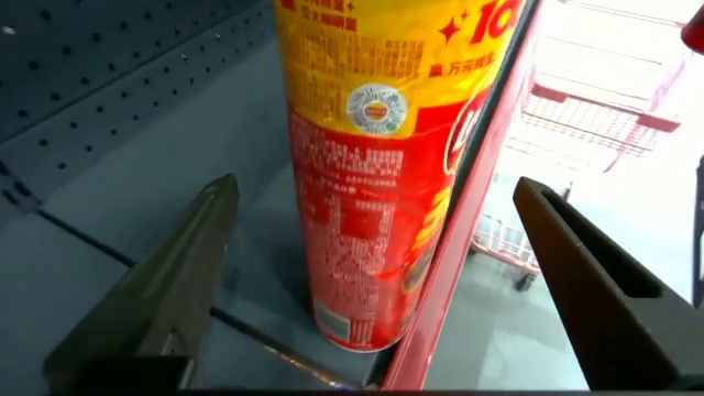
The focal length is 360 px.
[INFO] camera depth of the can at pixel column 369, row 164 (cm): 11.0
[INFO] estimated depth of the spot at column 95, row 250 (cm): 26.5
[INFO] nearest to cam (the spot at column 157, row 267|the spot at column 95, row 284): spot at column 157, row 267
[INFO] the spot at column 397, row 245 depth estimate (cm): 14.1
[INFO] viewer distance to the spot at column 252, row 164 (cm): 32.7
